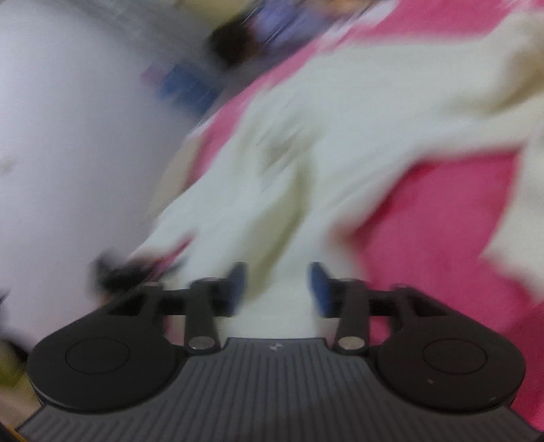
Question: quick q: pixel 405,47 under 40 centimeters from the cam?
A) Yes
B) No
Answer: A) Yes

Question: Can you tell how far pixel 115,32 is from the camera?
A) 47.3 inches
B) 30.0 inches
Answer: A) 47.3 inches

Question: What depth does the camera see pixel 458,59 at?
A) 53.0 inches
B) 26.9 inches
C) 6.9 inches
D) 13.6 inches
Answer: C) 6.9 inches

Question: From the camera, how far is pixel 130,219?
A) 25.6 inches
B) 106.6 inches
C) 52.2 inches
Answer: C) 52.2 inches

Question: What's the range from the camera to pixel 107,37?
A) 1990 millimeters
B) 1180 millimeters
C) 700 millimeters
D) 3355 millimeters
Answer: B) 1180 millimeters

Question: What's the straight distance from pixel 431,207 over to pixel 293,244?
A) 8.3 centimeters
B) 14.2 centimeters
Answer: B) 14.2 centimeters

